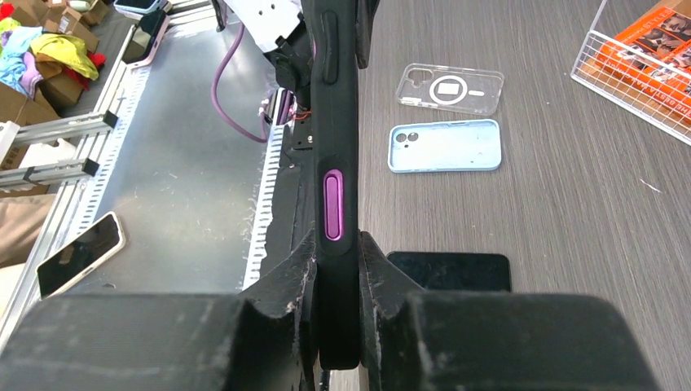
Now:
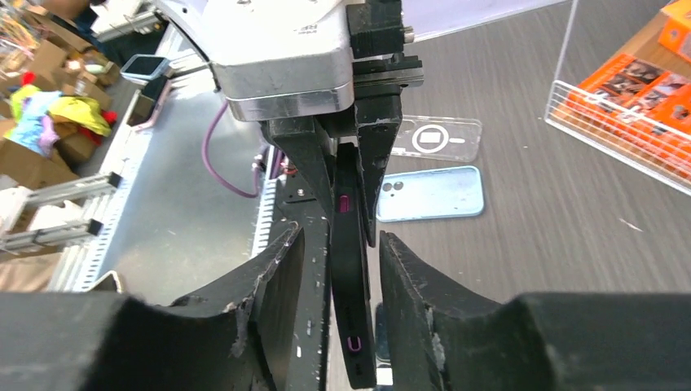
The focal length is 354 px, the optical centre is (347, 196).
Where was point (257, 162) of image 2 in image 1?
[264, 107]
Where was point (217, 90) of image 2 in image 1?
[220, 29]
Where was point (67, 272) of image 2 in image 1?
[62, 212]
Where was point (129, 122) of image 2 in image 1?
[125, 59]
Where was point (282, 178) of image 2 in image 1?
[290, 124]
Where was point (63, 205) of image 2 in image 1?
[56, 143]
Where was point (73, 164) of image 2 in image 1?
[59, 107]
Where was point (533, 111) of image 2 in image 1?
[558, 66]
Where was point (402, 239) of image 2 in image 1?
[415, 190]
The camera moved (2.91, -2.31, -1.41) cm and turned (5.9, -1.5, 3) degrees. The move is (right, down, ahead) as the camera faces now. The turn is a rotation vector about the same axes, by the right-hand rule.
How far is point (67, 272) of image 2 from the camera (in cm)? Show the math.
Same point in image 1: (62, 212)
Lens distortion: small
Corrected for the turn = (62, 212) rotated by (-5.9, 1.5, -3) degrees = (76, 263)
Parallax in x = 76 - 67 = 9 px, too small to triangulate
Depth by eye ≈ 68.6 cm
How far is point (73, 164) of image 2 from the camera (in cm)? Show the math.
Same point in image 1: (59, 107)
Lens distortion: small
Corrected for the turn = (59, 107) rotated by (-5.9, 1.5, -3) degrees = (76, 161)
Parallax in x = 76 - 73 = 3 px, too small to triangulate
Depth by eye ≈ 225.6 cm
